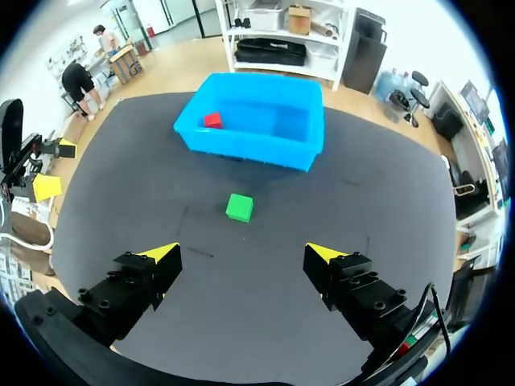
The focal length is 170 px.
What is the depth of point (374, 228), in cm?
22.0
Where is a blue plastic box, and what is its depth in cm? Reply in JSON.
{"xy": [270, 112], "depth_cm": 32.4}
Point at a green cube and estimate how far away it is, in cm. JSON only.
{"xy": [240, 205], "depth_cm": 22.9}
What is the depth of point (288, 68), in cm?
134.7
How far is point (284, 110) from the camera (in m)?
0.32
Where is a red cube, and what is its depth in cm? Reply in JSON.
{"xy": [213, 120], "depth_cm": 29.0}
